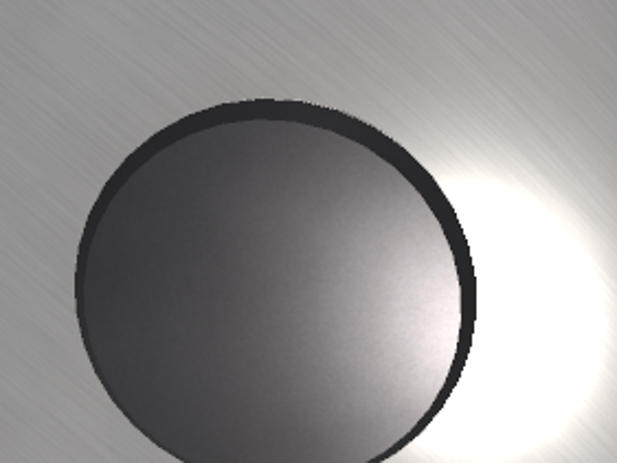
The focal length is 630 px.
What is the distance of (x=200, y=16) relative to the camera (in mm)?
146

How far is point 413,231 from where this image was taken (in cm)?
11.7

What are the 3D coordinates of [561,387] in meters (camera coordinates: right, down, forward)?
(0.069, 0.040, 0.157)

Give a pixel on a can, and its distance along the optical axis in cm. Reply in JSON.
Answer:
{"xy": [275, 292], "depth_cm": 12.1}

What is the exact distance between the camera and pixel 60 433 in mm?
172

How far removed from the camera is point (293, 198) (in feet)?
0.386

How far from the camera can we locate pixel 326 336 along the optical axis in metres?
0.122

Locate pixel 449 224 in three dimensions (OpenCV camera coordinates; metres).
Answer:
(0.027, -0.002, 0.118)

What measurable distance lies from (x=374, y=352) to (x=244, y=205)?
3.8 cm

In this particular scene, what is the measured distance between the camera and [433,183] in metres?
0.118

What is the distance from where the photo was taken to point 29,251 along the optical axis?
16.1 cm

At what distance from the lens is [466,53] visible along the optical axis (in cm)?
14.3
